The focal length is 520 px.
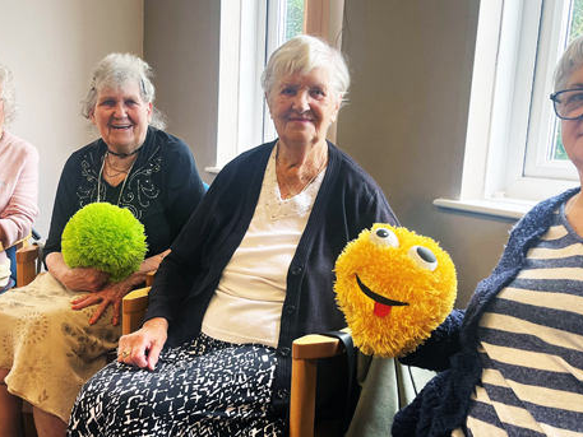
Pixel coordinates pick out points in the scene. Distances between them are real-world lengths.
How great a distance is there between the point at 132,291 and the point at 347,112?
0.91 meters

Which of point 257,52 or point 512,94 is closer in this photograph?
point 512,94

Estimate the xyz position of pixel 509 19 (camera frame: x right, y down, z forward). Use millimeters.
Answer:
(601, -550, 1464)

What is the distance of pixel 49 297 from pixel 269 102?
2.98 feet

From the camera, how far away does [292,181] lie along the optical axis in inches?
56.0

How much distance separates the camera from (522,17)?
1.49 m

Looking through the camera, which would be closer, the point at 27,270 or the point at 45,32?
the point at 27,270

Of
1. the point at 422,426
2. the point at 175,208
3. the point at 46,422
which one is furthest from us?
the point at 175,208

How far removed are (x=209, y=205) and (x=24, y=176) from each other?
103 cm

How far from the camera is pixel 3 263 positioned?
1.99m

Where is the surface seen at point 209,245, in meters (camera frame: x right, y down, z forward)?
(-0.23, 0.08, 1.47)

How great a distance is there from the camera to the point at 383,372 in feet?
3.68

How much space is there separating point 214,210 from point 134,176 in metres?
0.44

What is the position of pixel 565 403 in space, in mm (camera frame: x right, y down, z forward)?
(425, 287, 827)

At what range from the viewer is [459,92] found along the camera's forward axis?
56.6 inches

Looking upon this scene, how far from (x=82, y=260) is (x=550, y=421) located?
1.22 meters

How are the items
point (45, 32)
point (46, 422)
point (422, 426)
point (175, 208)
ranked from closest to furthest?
point (422, 426)
point (46, 422)
point (175, 208)
point (45, 32)

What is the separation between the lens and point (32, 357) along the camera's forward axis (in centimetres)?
141

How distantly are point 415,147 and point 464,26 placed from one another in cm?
35

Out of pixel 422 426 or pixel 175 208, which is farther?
pixel 175 208

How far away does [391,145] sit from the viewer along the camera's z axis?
1.63 m

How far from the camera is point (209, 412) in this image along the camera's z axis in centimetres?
110

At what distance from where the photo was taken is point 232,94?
2625 mm
